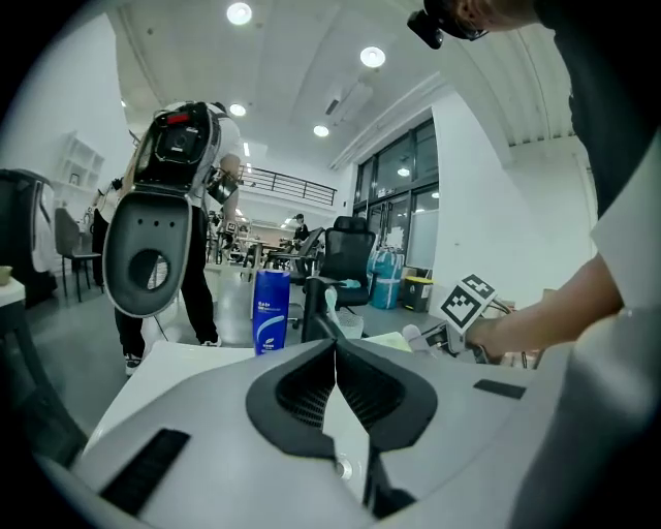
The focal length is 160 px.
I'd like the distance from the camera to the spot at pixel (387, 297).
7.4 ft.
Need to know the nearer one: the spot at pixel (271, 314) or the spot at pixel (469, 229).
The spot at pixel (271, 314).
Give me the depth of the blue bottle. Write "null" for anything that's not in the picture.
0.8 ft.
